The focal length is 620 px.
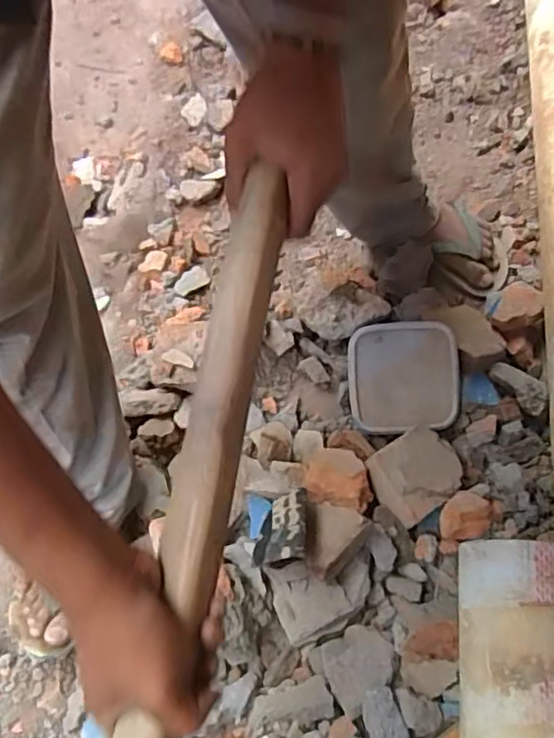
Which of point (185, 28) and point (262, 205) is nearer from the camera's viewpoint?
point (262, 205)

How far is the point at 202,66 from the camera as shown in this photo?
52.65 inches

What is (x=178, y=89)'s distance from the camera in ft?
4.311

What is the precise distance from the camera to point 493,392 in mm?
887

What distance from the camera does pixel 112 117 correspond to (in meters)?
1.487

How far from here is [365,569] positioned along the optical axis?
2.486 feet

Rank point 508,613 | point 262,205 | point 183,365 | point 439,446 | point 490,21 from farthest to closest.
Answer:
1. point 490,21
2. point 183,365
3. point 439,446
4. point 262,205
5. point 508,613

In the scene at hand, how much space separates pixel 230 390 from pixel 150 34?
142.5 centimetres

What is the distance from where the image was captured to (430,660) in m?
0.654

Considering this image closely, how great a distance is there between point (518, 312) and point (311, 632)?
0.534 metres

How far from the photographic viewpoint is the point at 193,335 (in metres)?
0.966

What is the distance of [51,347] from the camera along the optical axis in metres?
0.671

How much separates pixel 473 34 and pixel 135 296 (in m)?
0.809

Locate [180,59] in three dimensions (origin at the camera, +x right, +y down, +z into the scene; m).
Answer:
(-0.180, -0.592, 1.345)

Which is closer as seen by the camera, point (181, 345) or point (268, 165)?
point (268, 165)

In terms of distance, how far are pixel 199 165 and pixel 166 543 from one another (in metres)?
0.994

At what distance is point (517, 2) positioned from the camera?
48.77 inches

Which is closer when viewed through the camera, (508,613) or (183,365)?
(508,613)

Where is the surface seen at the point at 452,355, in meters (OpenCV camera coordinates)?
(0.247, -0.016, 0.865)

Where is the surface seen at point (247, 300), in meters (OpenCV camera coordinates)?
(-0.018, -0.042, 0.419)

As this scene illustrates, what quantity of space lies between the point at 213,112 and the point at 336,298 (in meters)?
0.528

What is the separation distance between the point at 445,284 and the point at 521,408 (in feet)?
0.853

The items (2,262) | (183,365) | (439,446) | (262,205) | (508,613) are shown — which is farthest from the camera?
(183,365)
